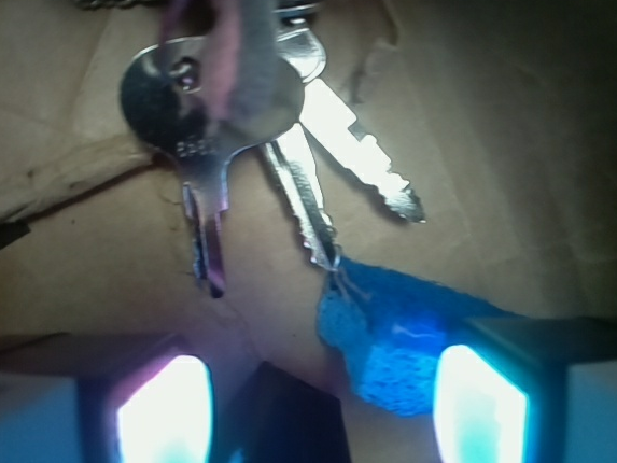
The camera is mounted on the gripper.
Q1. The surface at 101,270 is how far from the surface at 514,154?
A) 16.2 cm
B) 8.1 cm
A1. B

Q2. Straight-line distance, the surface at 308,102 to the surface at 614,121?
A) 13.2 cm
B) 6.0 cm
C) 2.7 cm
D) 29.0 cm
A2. B

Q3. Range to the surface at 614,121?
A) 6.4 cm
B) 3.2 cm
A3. A

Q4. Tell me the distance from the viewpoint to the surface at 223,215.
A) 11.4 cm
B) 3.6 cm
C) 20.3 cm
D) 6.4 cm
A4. D

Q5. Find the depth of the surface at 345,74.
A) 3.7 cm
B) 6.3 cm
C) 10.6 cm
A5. B

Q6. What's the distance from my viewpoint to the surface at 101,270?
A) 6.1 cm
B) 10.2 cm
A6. A

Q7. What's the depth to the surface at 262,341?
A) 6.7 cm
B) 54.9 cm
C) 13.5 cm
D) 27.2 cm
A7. A

